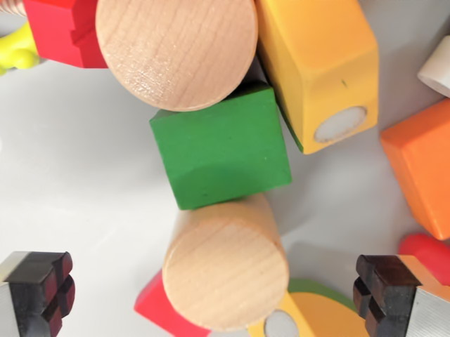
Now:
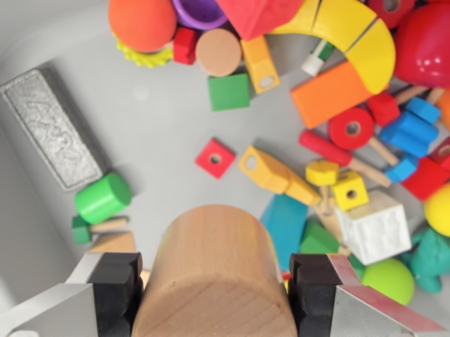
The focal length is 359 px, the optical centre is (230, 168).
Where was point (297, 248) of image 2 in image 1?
out of view
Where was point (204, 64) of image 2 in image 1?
[128, 70]
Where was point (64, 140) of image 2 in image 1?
out of view
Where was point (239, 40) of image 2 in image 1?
out of view
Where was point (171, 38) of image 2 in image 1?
out of view
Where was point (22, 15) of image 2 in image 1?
out of view
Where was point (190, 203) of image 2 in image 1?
out of view
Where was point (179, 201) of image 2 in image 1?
out of view
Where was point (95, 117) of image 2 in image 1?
out of view
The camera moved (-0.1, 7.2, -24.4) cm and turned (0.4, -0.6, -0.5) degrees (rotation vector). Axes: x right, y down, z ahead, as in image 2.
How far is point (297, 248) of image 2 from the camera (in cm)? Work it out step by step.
Same point in image 1: out of view, so can't triangulate
Estimated depth ≈ 40.4 cm
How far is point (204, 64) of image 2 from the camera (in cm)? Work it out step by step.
Same point in image 1: (128, 70)
Lens distortion: small
With the camera's turn undone = (128, 70) rotated by (-0.4, 0.6, 0.5) degrees = (133, 72)
Parallax in x = 133 - 204 = -71 px
Pixels from centre = 133 - 230 = -97 px
Depth = (focal length * move right - pixels from centre * move ahead) / parallax = (359 * (-0.1) - (-97) * (-24.4)) / (-71) = (-35.9 - 2366.8) / (-71) = -2402.7 / (-71) = 33.8 cm
